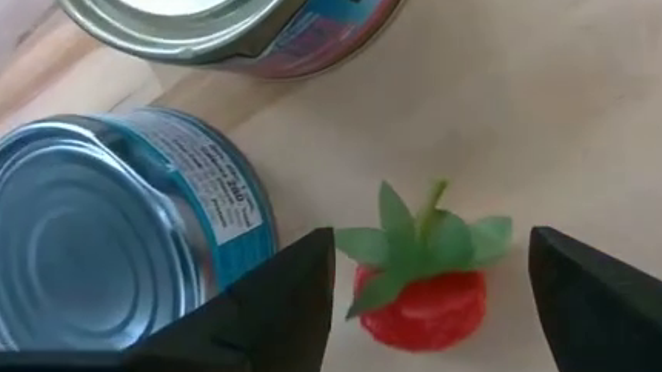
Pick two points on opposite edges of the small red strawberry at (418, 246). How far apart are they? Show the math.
Physical span ≈ 4.4 cm
Opposite edges: (386, 344), (441, 181)
Span in the image = √((441 - 386)² + (344 - 181)²) = 172 px
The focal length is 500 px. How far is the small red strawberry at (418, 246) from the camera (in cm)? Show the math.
Distance from the camera = focal length · physical span / span in the image = 500 · 4.4 / 172 = 12.8 cm
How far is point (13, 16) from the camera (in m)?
0.166
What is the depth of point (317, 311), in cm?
8.9
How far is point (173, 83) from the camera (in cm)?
15.1
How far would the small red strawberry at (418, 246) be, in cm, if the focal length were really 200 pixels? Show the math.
Distance from the camera = focal length · physical span / span in the image = 200 · 4.4 / 172 = 5.1 cm
